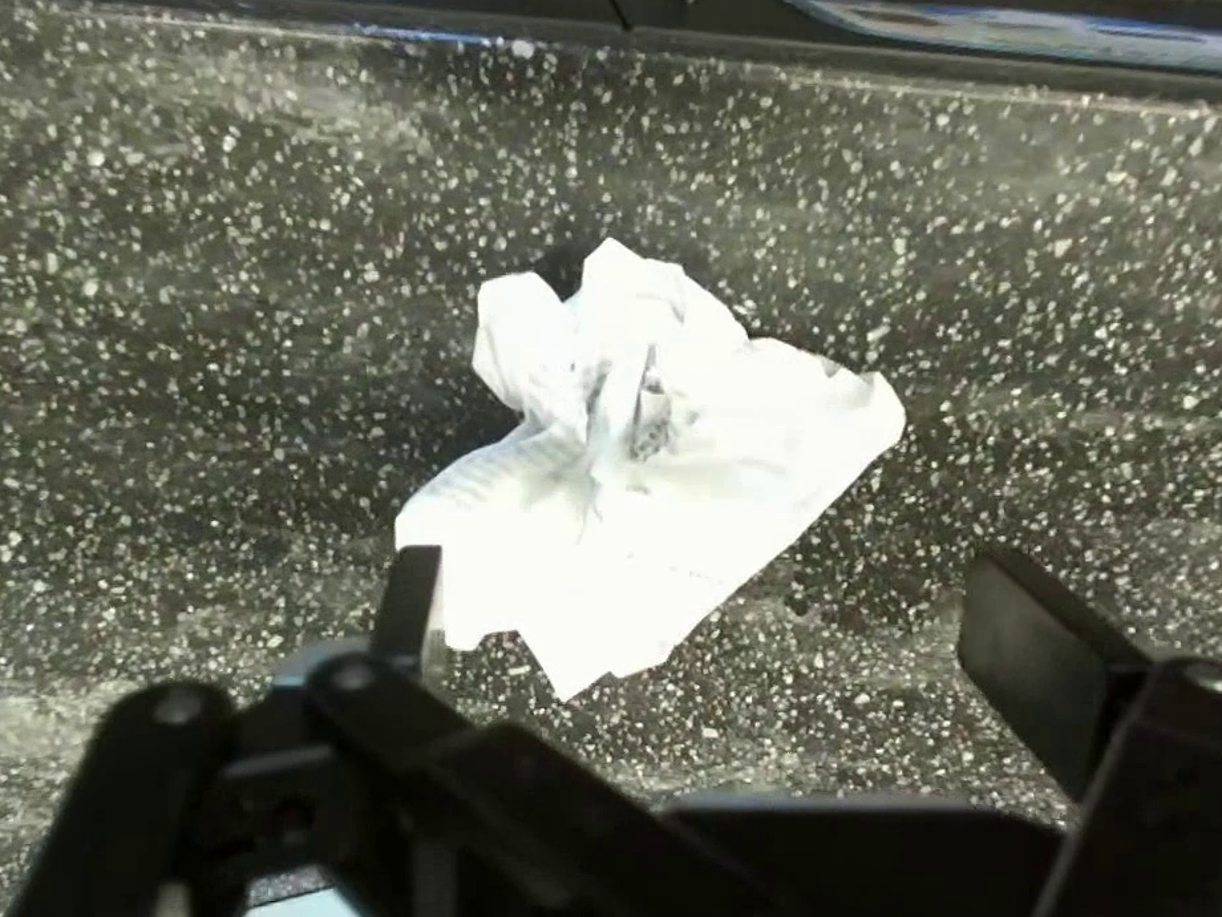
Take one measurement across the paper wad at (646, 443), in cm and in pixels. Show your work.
Real span ≈ 9.5 cm
Edges: (533, 656), (721, 303)
Span in the image = √((721 - 533)² + (656 - 303)²) = 400 px
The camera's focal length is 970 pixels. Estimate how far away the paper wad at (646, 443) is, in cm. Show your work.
Depth = focal length · real span / span in the image = 970 · 9.5 / 400 = 23.0 cm
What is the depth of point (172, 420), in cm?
25.6
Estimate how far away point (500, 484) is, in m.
0.213
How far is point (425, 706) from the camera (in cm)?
11.0
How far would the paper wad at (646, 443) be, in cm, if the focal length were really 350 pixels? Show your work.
Depth = focal length · real span / span in the image = 350 · 9.5 / 400 = 8.3 cm
